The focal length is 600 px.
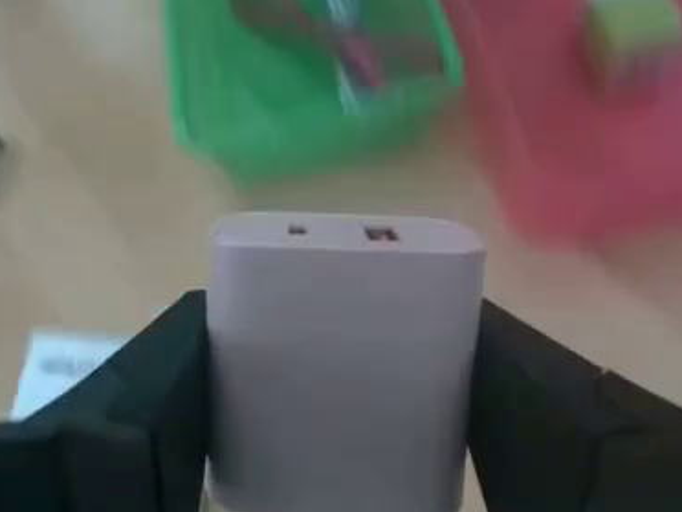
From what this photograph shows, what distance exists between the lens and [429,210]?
0.863ft

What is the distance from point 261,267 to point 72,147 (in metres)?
0.260

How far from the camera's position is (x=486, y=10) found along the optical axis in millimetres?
302

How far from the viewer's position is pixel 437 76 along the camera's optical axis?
0.233 metres

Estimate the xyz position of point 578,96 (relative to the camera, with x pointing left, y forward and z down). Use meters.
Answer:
(-0.106, 0.277, -0.072)

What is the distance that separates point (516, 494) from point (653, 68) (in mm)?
253

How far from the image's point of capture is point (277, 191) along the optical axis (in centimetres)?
27.6

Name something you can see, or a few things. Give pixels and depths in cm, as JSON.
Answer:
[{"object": "pale pink cube", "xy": [343, 358], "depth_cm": 8.4}]

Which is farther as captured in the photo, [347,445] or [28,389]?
[28,389]

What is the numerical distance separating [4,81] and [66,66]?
0.039 metres

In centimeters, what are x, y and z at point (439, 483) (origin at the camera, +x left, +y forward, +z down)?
(-1.4, 9.0, 3.3)

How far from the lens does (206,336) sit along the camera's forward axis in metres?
0.085

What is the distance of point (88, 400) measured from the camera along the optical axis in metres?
0.063

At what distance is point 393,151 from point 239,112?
0.080 metres

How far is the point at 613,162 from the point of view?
0.862 feet

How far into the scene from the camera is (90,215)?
0.281 m

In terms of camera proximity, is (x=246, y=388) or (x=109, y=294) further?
(x=109, y=294)
